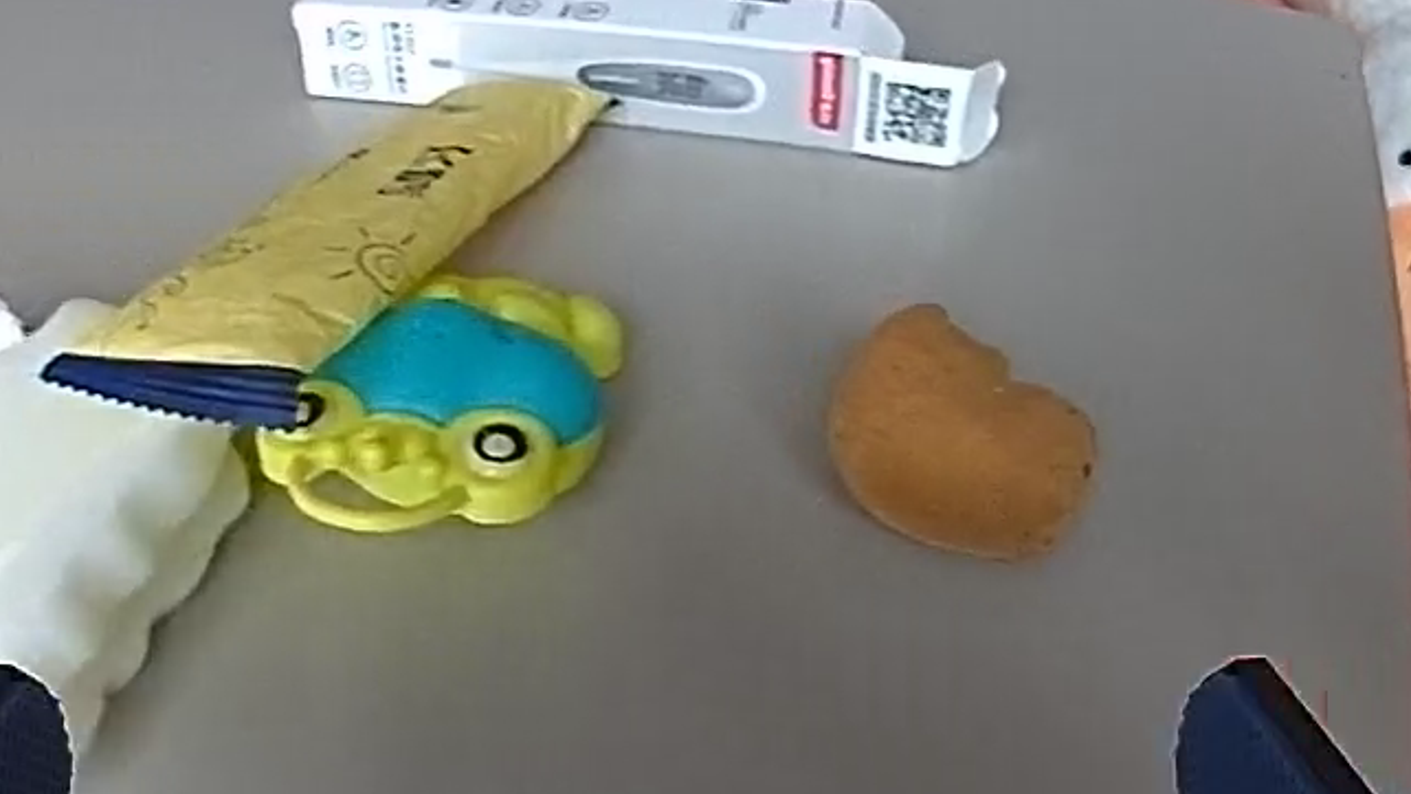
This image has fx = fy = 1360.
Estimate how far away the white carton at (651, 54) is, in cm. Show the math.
Real size ≈ 17.2 cm
Edge pixels: (292, 15), (998, 93)
Size in the image = sqrt((998 - 292)^2 + (93 - 15)^2) = 710 px
Depth = focal length * real size / size in the image = 1360 * 17.2 / 710 = 32.9 cm
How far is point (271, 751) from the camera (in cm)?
19.4
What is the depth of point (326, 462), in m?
0.209
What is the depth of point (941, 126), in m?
0.305
